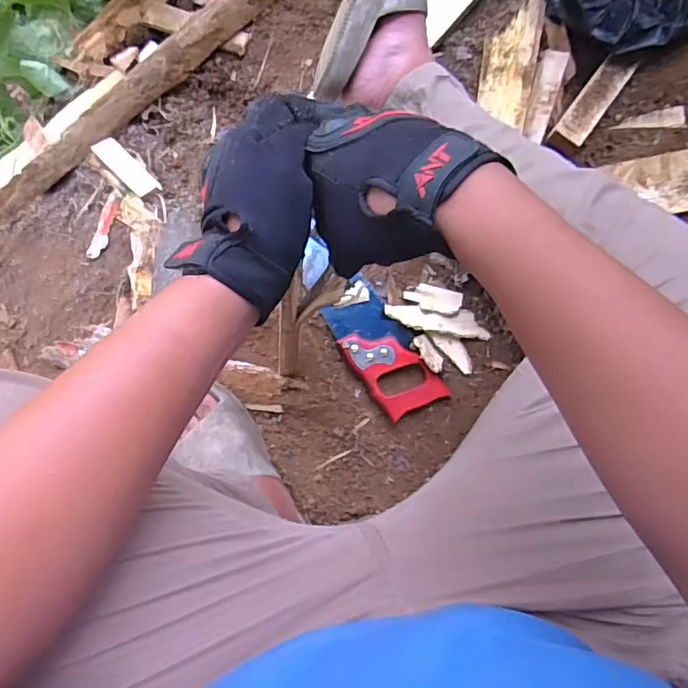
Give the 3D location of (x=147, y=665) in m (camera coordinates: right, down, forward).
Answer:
(-0.116, 0.190, 0.318)

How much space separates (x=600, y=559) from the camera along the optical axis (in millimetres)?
390

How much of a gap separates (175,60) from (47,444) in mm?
733

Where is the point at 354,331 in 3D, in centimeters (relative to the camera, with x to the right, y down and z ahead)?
(1.5, -1.6, 72.0)

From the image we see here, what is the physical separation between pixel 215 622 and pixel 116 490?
0.411ft

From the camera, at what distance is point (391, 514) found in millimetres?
434

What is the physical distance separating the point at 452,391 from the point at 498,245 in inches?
18.78

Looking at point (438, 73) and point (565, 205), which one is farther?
point (438, 73)

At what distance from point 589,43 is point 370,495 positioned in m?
0.687

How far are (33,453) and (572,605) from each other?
379 millimetres

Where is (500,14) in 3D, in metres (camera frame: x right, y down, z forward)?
(0.231, -0.488, 0.796)

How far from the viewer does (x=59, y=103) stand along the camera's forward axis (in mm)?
924

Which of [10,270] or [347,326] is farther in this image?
[10,270]

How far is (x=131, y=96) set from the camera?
80.1cm

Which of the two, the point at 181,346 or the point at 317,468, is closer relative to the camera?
the point at 181,346

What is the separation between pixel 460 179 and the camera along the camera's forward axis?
0.877 ft

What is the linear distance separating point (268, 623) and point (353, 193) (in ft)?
0.907

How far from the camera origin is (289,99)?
1.182 ft

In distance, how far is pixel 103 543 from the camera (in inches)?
10.90

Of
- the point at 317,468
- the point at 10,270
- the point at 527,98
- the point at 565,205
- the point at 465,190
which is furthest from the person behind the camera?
the point at 10,270

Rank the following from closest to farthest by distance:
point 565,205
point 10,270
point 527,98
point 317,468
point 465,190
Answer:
point 465,190
point 565,205
point 317,468
point 527,98
point 10,270

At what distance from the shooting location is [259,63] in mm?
825

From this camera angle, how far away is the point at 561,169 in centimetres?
59.2
